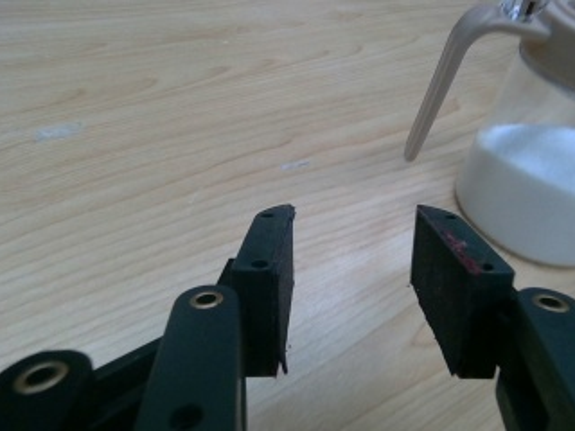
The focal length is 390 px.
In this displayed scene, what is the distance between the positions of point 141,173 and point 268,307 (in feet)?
0.472

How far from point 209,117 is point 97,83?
78 mm

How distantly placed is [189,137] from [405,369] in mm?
160

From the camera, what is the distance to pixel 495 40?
0.354 m

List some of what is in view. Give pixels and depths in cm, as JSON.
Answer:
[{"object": "jar", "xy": [572, 180], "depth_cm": 14.0}]

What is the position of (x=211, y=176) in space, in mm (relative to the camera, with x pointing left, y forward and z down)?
(37, 197, -19)

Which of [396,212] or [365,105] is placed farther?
[365,105]

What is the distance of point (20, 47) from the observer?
276 millimetres

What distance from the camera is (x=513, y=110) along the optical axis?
148 millimetres

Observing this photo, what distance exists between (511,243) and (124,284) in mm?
164

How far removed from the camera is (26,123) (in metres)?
0.218

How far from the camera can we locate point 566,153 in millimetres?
136

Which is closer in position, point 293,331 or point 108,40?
point 293,331

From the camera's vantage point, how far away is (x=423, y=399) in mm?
126

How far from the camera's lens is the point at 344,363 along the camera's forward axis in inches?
5.28

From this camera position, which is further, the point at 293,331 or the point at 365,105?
the point at 365,105

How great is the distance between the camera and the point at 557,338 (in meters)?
0.055

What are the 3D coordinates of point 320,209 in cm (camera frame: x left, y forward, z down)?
(-1.6, 18.5, -0.3)
